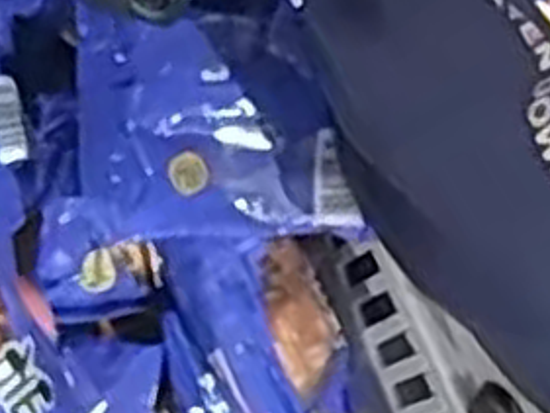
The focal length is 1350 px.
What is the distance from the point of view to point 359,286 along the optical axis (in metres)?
0.499

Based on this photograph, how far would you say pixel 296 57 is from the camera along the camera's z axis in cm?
46.4

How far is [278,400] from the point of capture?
444mm

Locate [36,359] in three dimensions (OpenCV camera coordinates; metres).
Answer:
(-0.059, 0.038, 0.329)

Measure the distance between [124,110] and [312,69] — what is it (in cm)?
6.5

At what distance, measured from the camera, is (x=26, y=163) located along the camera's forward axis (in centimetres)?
48.3

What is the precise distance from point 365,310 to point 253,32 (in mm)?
110

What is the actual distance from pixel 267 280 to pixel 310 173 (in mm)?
39

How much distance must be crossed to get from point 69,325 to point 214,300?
0.193ft

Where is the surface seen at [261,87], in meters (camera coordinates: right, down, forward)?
(-0.005, -0.040, 0.459)

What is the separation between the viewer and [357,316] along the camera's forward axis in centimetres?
50.5

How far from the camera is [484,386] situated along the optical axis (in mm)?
464

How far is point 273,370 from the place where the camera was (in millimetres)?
447

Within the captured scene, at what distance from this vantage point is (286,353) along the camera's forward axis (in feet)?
1.546

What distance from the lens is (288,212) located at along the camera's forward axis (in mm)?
463

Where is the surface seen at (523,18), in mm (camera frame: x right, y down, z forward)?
(54, -41, 311)
